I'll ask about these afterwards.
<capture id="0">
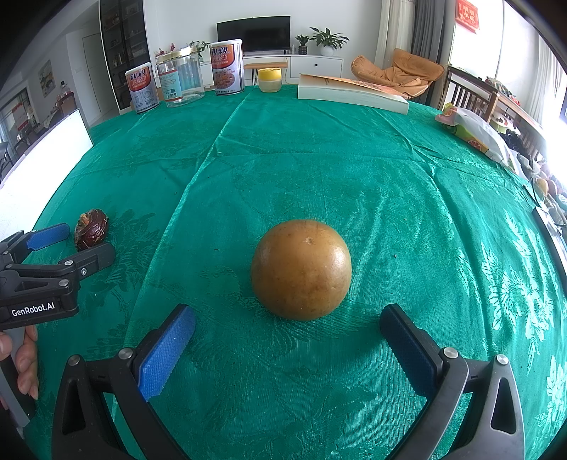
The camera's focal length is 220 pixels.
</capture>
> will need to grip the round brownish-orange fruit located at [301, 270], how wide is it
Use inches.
1.8
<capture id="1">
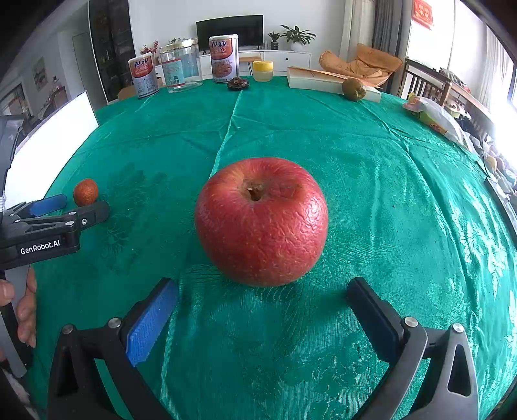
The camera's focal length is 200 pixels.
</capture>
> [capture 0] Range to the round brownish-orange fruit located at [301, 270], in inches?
3.4
